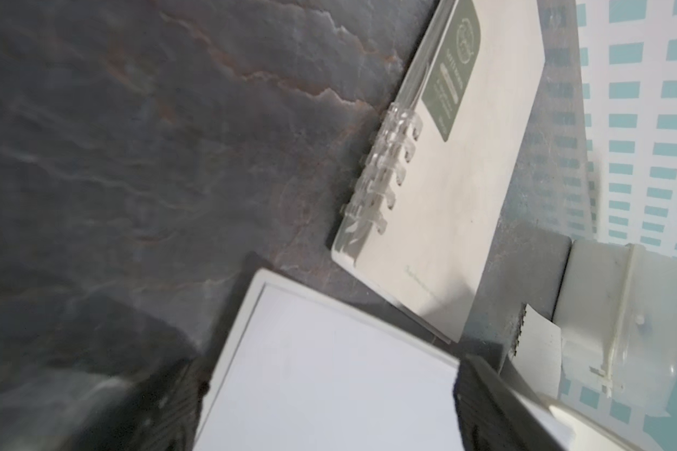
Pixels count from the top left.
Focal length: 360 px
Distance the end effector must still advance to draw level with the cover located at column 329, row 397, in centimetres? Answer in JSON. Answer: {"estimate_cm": 2.6}
